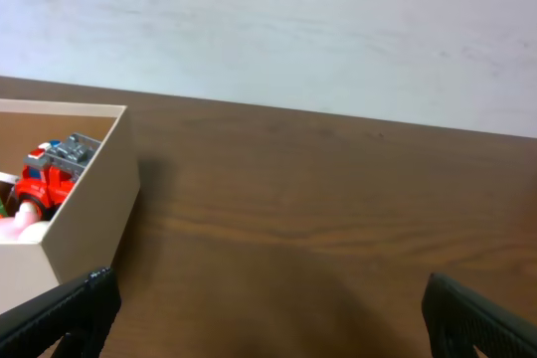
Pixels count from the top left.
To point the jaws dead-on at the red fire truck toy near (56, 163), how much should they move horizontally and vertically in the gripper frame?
185 millimeters to the left, 34 millimeters down

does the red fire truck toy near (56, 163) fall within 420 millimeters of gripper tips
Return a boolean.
True

